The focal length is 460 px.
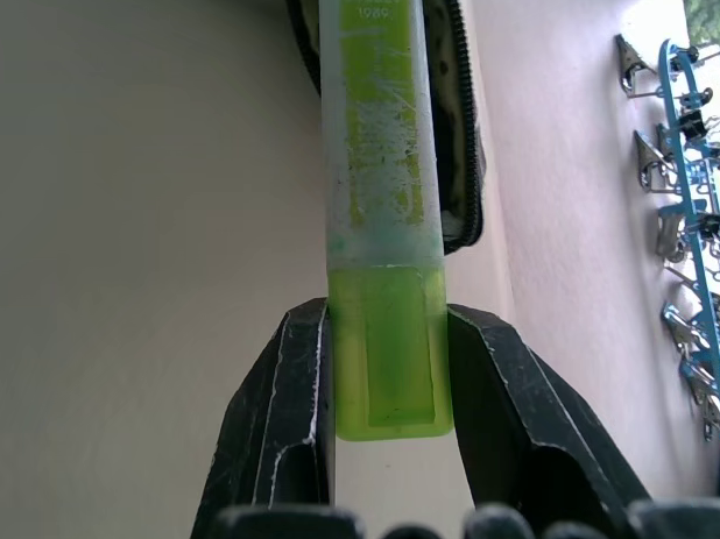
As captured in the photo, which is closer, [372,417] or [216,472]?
[216,472]

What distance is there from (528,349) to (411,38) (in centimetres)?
6.8

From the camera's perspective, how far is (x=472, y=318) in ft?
0.28

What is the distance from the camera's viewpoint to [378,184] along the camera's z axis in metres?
0.09

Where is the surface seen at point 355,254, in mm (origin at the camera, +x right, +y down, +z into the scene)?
(-1, -3, 91)

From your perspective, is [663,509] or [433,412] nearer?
[663,509]

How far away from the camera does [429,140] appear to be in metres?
0.10

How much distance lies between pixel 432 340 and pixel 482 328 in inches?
0.50

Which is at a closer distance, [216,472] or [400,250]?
[216,472]

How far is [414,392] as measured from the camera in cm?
8.6

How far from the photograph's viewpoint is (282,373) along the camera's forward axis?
68 millimetres

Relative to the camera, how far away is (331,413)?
0.08 meters

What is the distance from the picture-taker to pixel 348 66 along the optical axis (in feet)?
0.32

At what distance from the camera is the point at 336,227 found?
0.09m

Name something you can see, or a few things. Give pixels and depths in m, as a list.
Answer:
- highlighter [379,220]: 0.091 m

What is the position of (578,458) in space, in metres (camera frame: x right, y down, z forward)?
(0.028, 0.024, 0.059)

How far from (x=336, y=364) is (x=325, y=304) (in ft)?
0.04

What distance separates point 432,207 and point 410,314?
0.02 m
